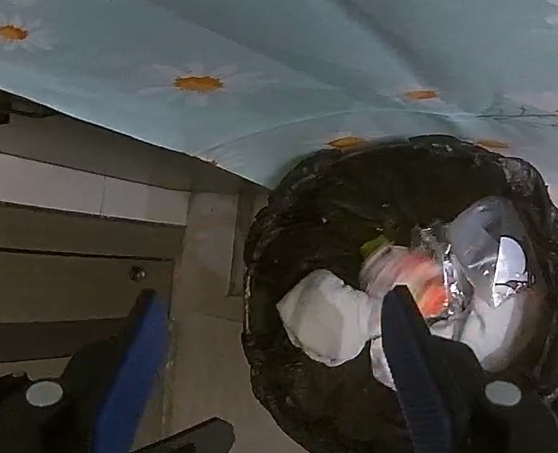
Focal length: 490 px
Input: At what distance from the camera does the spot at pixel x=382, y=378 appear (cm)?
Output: That's 41.2 cm.
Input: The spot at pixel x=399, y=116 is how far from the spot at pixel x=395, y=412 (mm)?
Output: That's roughly 260 mm.
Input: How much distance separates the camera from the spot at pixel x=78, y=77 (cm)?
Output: Its depth is about 20.1 cm.
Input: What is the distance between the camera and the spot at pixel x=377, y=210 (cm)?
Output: That's 42.2 cm.
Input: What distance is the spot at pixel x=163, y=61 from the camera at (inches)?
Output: Around 7.4 in.
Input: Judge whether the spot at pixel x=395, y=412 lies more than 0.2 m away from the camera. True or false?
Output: True.
